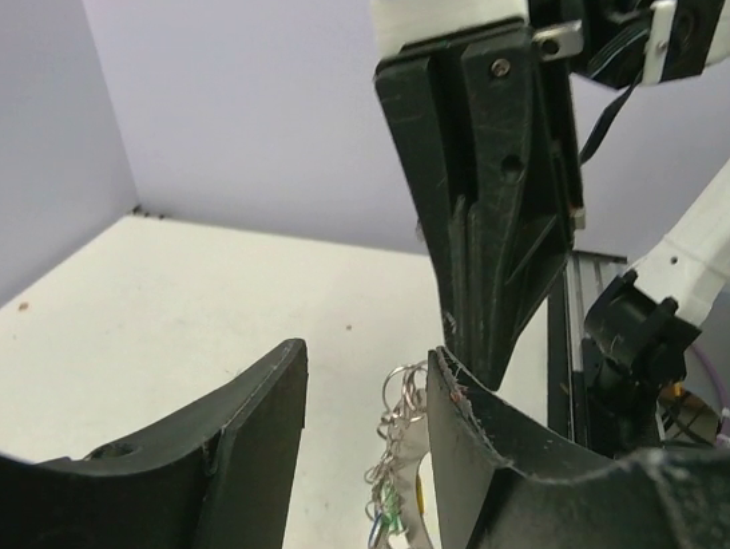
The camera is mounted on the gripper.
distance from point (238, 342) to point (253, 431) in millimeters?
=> Roughly 567 mm.
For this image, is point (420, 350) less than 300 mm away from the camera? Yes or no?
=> No
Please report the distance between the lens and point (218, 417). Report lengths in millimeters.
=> It's roughly 90 mm from the lens.
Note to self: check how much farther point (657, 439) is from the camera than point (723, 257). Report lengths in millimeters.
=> Point (657, 439) is farther by 74 mm.
